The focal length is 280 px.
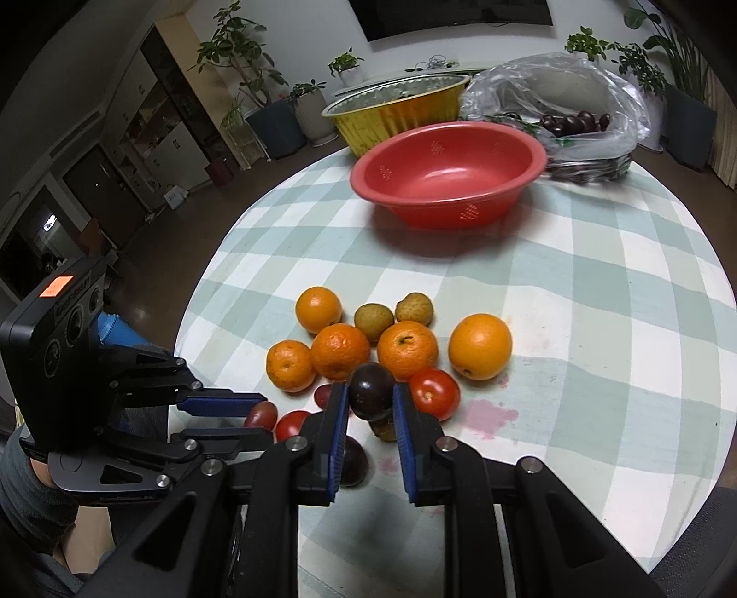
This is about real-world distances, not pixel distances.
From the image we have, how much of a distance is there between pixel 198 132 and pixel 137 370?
3475mm

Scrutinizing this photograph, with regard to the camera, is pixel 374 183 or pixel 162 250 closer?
pixel 374 183

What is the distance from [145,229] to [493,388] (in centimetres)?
528.4

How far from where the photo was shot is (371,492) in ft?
0.469

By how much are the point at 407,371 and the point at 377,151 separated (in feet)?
0.828

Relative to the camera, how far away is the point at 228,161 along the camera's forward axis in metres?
2.485

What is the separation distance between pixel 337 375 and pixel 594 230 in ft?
0.844

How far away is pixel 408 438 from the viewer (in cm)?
8.3

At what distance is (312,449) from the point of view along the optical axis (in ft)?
0.254

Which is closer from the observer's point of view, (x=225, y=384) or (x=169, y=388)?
(x=169, y=388)

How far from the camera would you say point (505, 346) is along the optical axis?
0.140 meters

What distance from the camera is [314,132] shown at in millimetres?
1897

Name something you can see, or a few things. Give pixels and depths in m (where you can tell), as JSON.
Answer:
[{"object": "table", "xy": [599, 322], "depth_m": 0.149}, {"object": "dark screen", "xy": [455, 14]}, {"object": "pink stain", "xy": [490, 411], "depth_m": 0.148}, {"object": "dark plum", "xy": [371, 391], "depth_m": 0.120}, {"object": "round bench", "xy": [599, 285], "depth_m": 0.162}]

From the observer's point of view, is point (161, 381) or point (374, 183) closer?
point (161, 381)

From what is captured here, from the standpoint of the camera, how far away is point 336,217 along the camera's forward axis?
1.056 feet

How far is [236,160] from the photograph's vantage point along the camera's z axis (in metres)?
2.462

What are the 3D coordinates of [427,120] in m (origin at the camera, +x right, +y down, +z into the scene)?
(0.076, -0.261, 0.297)

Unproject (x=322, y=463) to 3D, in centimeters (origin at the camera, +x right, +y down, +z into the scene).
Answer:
(-1.3, 4.1, 7.2)
